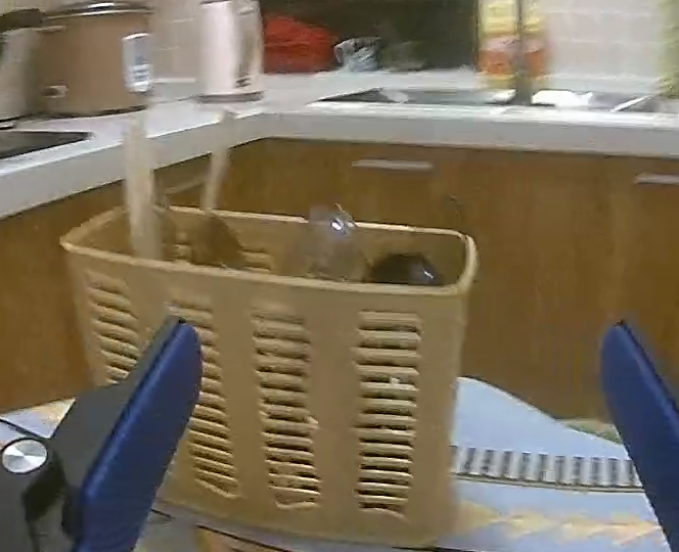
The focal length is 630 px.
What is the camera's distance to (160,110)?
3.970 ft

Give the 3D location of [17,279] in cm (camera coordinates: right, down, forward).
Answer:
(-39.6, 1.8, 70.7)

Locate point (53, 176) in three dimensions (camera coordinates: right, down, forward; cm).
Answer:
(-35.8, -11.1, 72.3)

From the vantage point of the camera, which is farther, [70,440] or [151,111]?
[151,111]

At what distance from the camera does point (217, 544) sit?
0.299m

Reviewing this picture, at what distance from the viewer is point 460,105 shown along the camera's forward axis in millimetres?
1163

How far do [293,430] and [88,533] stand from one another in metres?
0.211

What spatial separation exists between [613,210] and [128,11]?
3.354 ft

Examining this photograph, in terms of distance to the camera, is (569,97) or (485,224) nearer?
(485,224)

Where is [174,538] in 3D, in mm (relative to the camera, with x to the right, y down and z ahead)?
(-87, 138, 301)

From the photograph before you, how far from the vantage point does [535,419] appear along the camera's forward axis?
389 millimetres

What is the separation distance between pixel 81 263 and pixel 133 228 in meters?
0.053

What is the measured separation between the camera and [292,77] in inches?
65.42

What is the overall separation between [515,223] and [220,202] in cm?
51.9

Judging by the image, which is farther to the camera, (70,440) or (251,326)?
(251,326)

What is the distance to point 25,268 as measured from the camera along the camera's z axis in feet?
2.342

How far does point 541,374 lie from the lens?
1.143 meters

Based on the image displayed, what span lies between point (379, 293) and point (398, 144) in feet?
2.906

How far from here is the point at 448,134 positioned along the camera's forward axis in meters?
1.046

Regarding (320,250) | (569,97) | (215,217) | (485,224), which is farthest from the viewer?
(569,97)

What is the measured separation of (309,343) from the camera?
25.9 cm

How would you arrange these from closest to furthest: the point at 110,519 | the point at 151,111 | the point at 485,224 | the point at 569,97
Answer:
1. the point at 110,519
2. the point at 485,224
3. the point at 151,111
4. the point at 569,97

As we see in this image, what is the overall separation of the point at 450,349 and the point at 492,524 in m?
0.123
